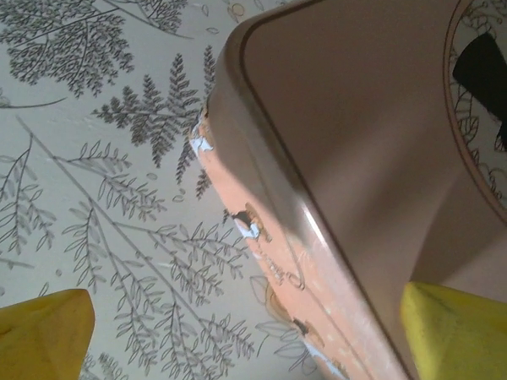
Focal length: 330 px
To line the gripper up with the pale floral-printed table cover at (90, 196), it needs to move 2.8 in left.
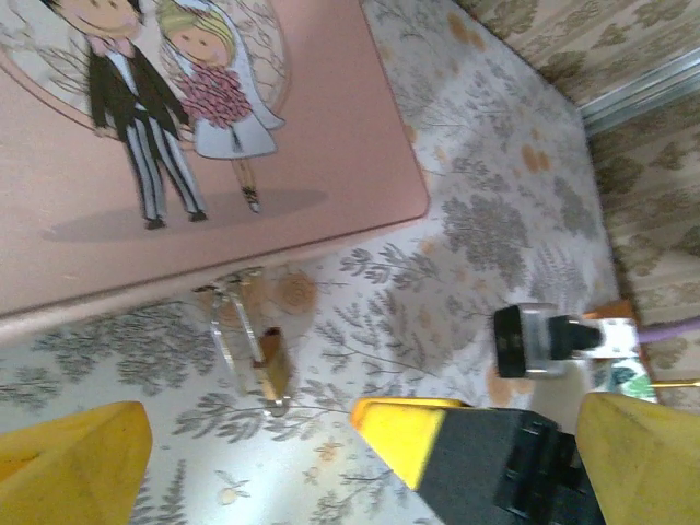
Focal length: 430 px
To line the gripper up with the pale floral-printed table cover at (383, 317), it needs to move 0.7 in right.
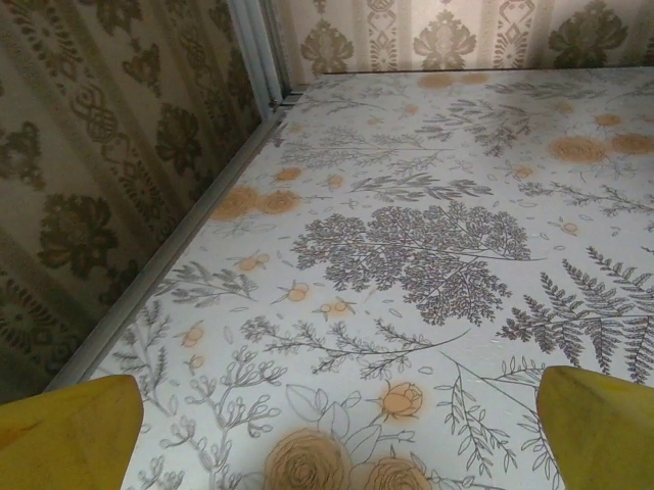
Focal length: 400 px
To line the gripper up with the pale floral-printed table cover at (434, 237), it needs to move 2.7 in right.
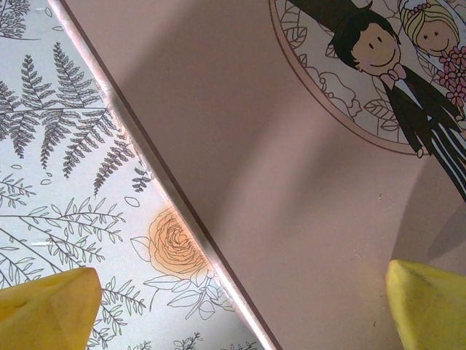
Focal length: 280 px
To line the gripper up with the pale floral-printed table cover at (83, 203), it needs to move 3.4 in left.
